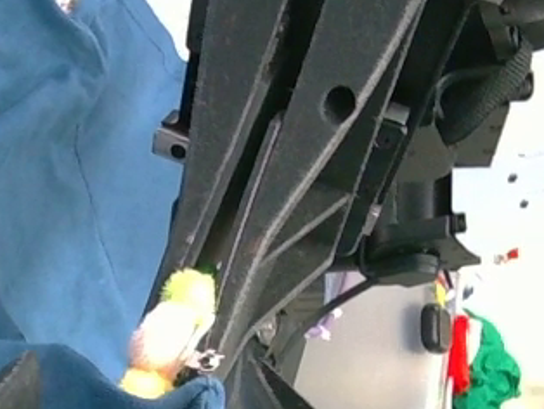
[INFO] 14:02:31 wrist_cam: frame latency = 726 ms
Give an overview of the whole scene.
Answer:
Black mechanical parts run through the middle of the view, with blue fabric filling the left side. A fuzzy, brightly coloured object sits near the bottom. On the right are a pale surface with a small black object, some red and green material, and a bright white background.
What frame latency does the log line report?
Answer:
726 ms
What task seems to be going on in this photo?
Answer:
A black gripper appears to be handling or reaching around blue fabric.
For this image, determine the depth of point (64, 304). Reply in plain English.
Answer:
I'd estimate 32.0 centimetres.
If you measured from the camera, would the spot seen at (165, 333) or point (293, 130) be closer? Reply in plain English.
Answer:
It looks like the spot seen at (165, 333) is nearer.
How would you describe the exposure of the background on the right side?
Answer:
Very bright and washed out
